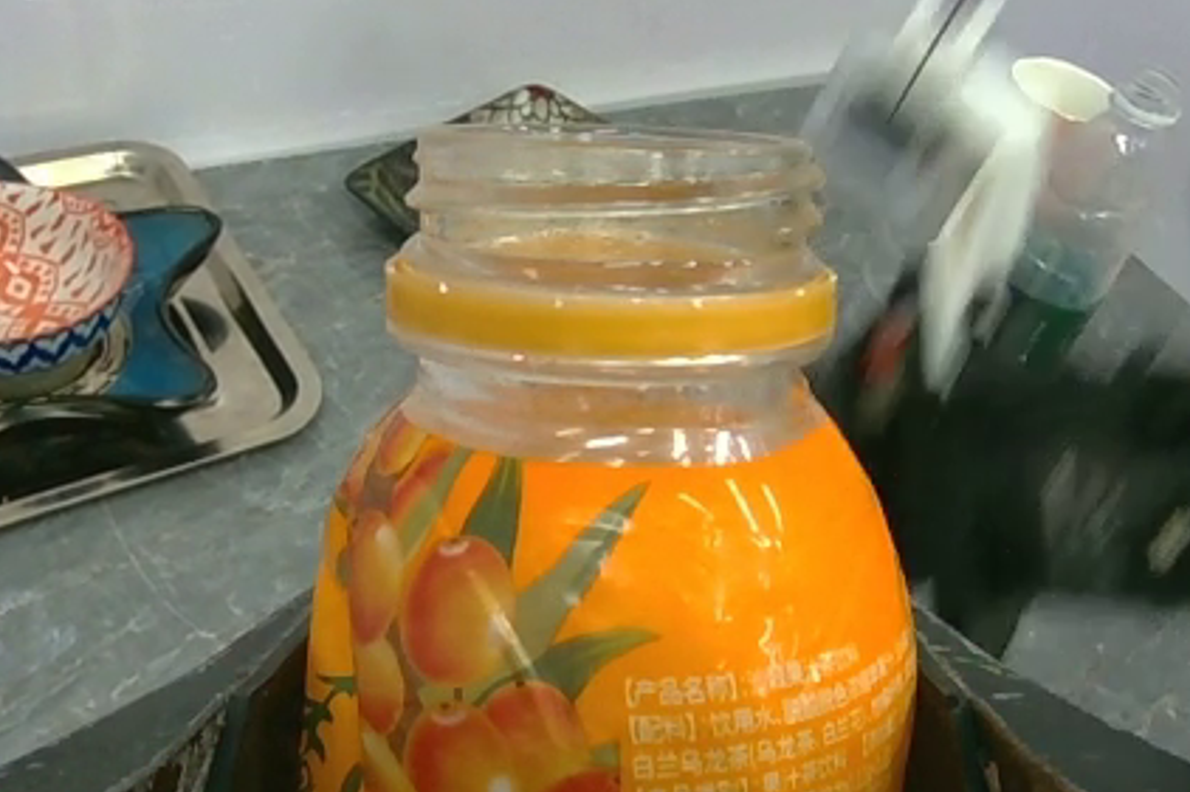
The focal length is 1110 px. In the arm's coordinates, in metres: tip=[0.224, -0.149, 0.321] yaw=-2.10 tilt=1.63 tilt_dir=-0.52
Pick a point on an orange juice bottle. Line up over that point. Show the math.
Orange juice bottle: pixel (610, 680)
Where the gripper would land: (605, 603)
Offset right in the image: about -0.008 m
Offset up in the image: about -0.042 m
Image right, in the arm's axes = (cos(yaw), sin(yaw)) = (cos(-2.10), sin(-2.10)) = (-0.505, -0.863)
Image up, in the arm's axes = (-sin(yaw), cos(yaw)) = (0.863, -0.505)
Move = offset right * image right + offset up * image up = -0.008 * (-0.505, -0.863) + (-0.042) * (0.863, -0.505) = (-0.032, 0.028) m
New position = tip + move = (0.224, -0.149) + (-0.032, 0.028) = (0.192, -0.121) m
Distance to move = sqrt((-0.032)^2 + 0.028^2) = 0.043 m
Lined up before the move (within 0.02 m)? 0.043 >= 0.02, so no
